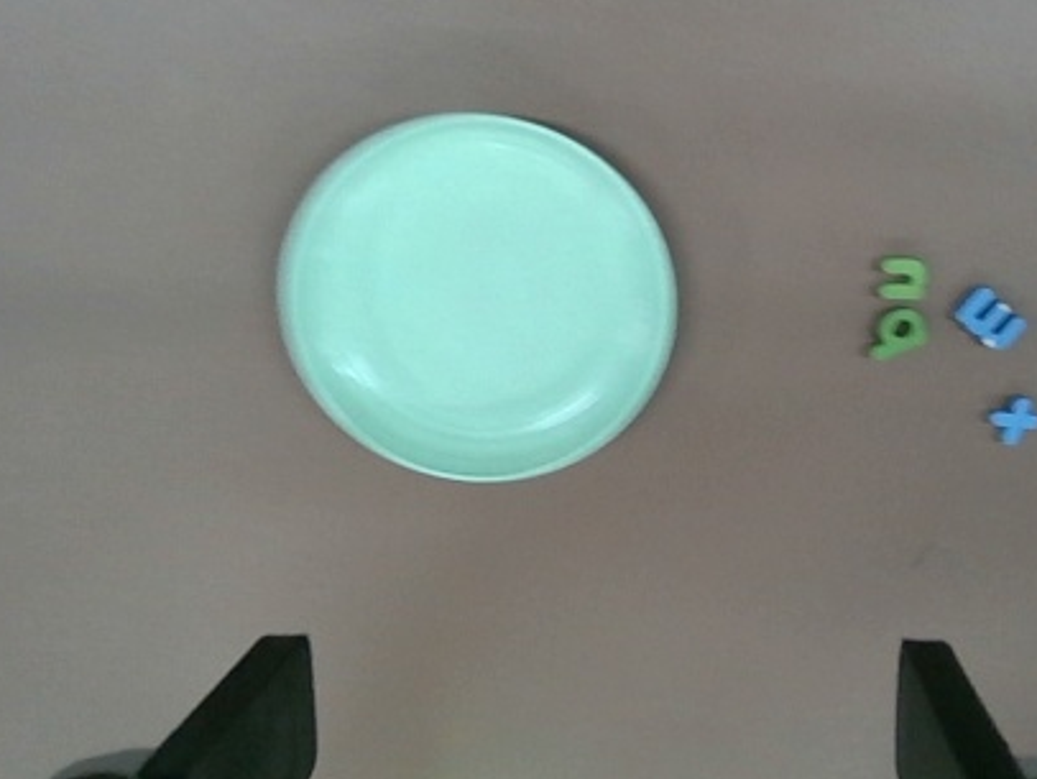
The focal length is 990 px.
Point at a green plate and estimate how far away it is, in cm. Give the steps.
Pixel: (473, 272)
Endpoints: (279, 298), (675, 298)
Apparent size = 675 - 279 = 396 px
Actual size ≈ 20.3 cm
Depth = focal length · actual size / apparent size = 990 · 20.3 / 396 = 50.8 cm
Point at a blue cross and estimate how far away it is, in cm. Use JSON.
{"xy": [1012, 417], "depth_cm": 58.3}
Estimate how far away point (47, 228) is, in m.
0.51
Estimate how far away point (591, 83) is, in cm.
51.1
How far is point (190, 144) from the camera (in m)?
0.51
